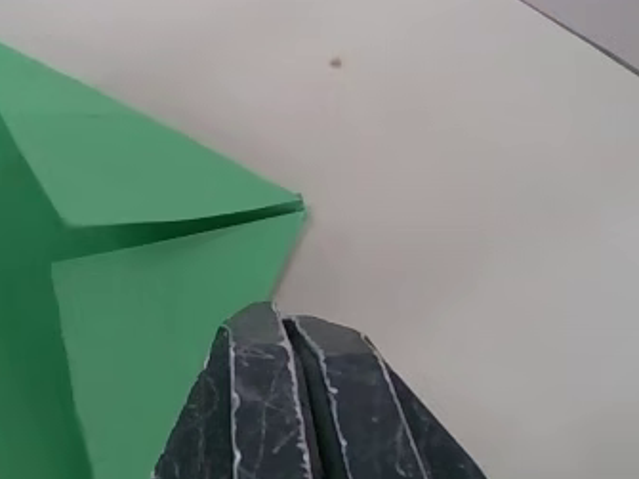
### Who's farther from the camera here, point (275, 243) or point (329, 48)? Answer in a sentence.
Point (329, 48) is further away.

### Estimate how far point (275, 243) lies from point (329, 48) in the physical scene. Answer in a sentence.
It's about 7.4 cm.

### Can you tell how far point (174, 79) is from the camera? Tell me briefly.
22.0 cm.

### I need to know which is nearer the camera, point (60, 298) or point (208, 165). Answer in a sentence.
Point (60, 298) is in front.

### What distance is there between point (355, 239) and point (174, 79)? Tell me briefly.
approx 7.5 cm

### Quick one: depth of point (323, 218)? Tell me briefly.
Approximately 20.0 cm.

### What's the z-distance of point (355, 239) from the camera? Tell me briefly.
About 19.8 cm from the camera.

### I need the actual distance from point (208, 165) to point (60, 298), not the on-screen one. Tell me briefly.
approx 5.6 cm

